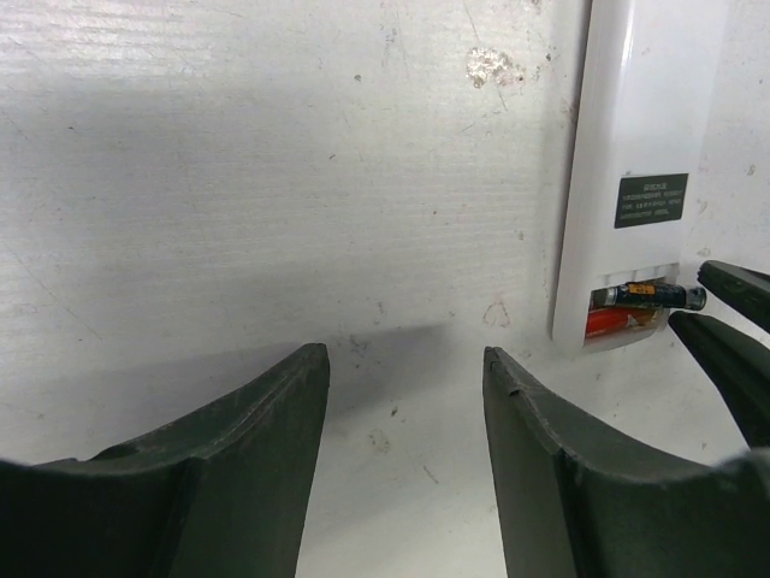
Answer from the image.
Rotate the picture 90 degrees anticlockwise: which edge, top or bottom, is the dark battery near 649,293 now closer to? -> Top.
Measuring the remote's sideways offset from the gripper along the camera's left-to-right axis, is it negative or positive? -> Positive.
